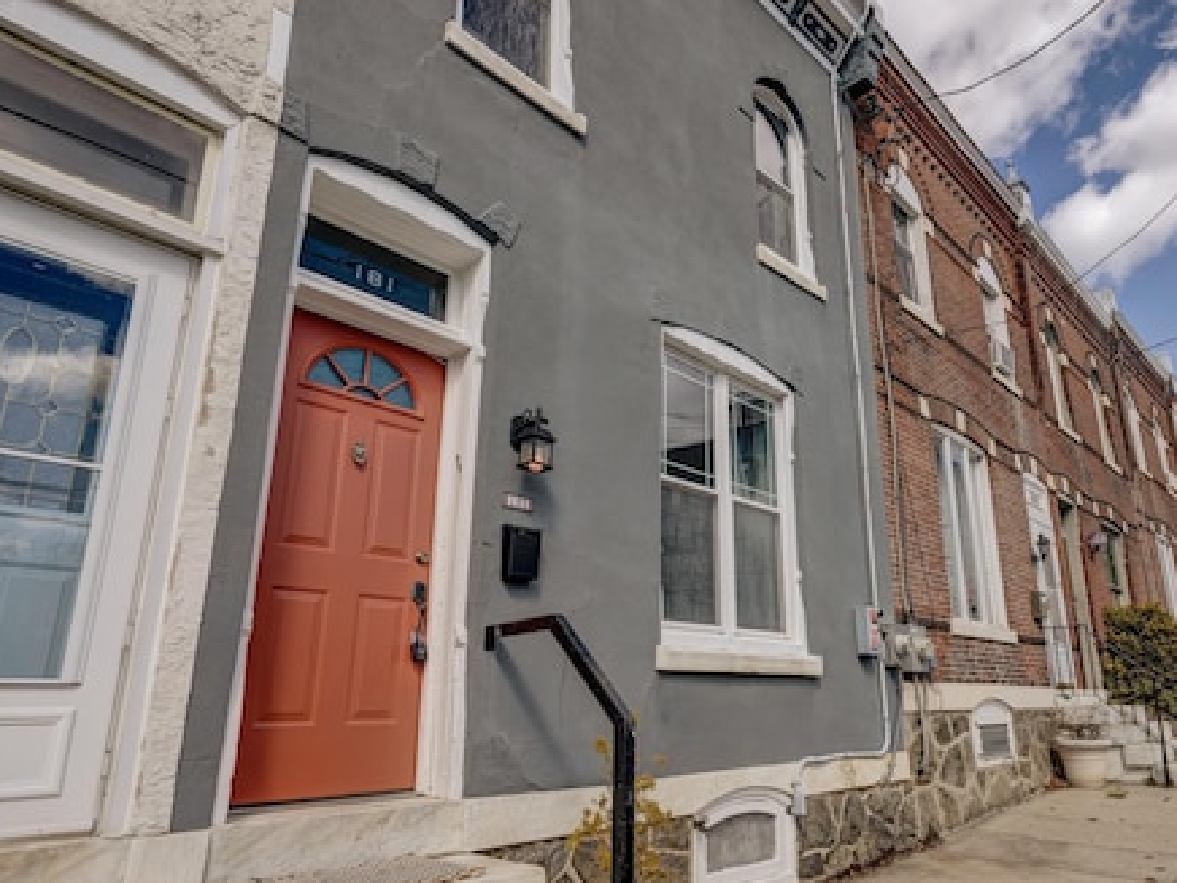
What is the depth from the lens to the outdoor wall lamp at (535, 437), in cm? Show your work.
Opposite edges: (533, 408), (533, 474)
Real span across the view ≈ 35.5 cm
Span in pixels = 474 − 408 = 66 px
Focal length ≈ 800 px
Distance = focal length × real span / span in pixels = 800 × 35.5 / 66 = 430.3 cm
